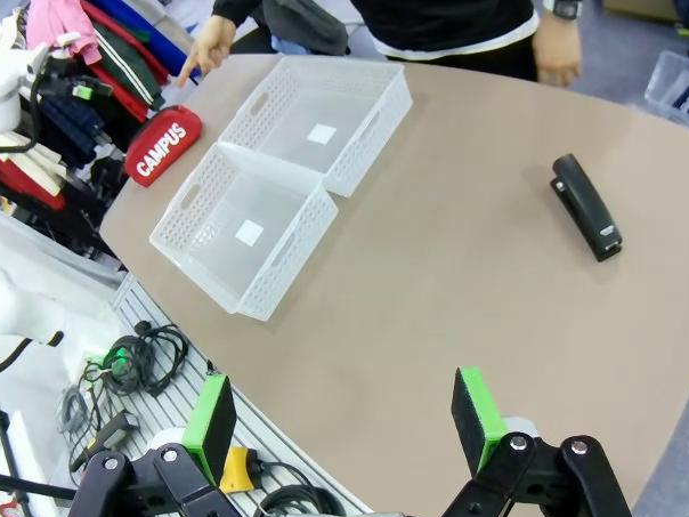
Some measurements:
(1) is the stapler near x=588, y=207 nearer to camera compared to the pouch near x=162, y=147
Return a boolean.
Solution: true
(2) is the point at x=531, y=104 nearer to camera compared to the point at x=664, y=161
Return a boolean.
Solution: false
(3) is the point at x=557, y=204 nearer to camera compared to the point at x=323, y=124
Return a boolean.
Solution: true
